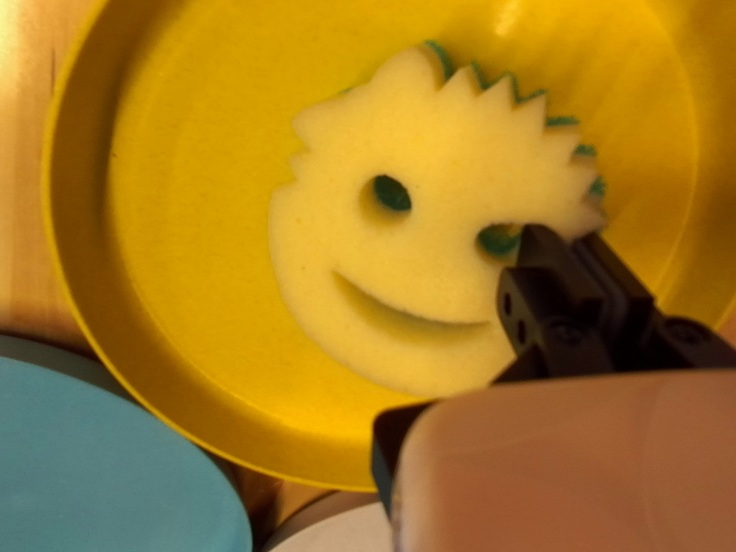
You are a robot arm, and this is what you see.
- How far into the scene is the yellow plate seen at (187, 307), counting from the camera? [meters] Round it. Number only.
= 0.22
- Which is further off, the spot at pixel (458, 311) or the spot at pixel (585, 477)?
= spot at pixel (458, 311)
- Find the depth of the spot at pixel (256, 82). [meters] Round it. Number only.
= 0.18
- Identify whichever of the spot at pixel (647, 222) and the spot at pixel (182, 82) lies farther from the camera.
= spot at pixel (647, 222)
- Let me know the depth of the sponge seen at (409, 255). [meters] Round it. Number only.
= 0.16
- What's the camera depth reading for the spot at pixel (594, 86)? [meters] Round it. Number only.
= 0.19
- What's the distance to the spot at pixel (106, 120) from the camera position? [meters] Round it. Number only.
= 0.17
